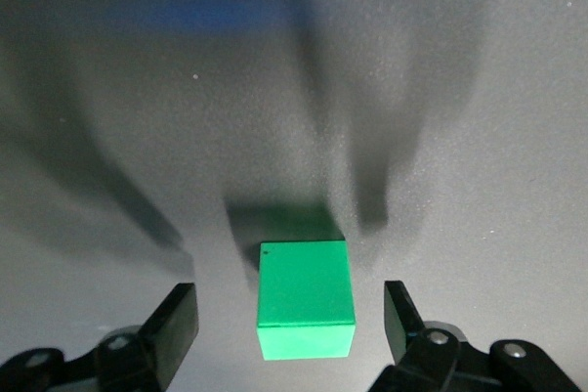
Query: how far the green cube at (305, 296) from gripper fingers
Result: 0.031 m
